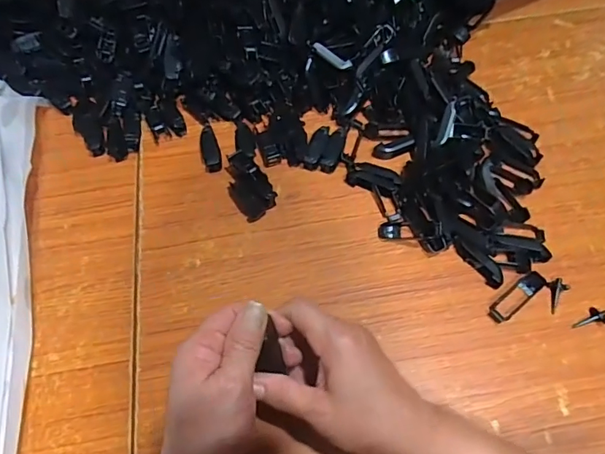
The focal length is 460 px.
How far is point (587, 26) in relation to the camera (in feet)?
1.784

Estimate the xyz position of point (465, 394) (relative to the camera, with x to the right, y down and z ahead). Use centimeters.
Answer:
(13.0, 13.4, 36.3)

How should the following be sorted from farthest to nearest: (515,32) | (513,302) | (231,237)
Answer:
(515,32), (231,237), (513,302)

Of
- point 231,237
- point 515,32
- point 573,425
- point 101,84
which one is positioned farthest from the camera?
point 515,32

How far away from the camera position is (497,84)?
0.515 meters

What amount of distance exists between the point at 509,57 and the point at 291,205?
31.5 centimetres

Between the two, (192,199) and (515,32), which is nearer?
(192,199)

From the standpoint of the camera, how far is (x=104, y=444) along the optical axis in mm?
355

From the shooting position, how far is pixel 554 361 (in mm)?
371

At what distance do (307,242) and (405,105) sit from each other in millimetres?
179

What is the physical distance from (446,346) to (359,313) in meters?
0.077

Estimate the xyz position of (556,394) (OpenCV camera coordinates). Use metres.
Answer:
(0.199, 0.131, 0.359)

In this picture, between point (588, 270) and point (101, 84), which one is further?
point (101, 84)

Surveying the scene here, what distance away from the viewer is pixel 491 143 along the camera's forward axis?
461 mm

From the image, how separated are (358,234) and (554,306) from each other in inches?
7.07

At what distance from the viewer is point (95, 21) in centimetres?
50.3

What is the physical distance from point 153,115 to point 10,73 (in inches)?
6.83

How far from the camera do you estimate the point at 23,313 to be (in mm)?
385

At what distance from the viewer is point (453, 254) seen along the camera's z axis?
0.423 meters

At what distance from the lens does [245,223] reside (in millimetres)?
443

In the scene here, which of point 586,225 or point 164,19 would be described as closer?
point 586,225

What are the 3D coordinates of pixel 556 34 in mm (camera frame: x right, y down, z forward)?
(303, -230, 544)

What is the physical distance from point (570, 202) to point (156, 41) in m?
0.441
